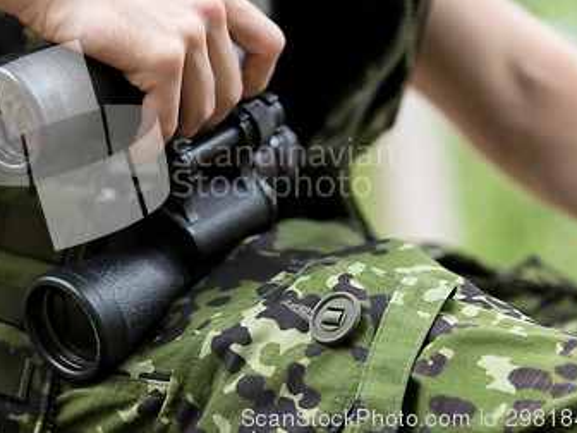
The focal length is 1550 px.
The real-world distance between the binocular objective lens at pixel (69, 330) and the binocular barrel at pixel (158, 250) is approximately 2.4 in.
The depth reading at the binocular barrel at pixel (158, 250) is 30.6 in.
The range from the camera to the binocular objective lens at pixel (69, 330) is 30.2 in.
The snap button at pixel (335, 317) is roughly 1.0 in across.
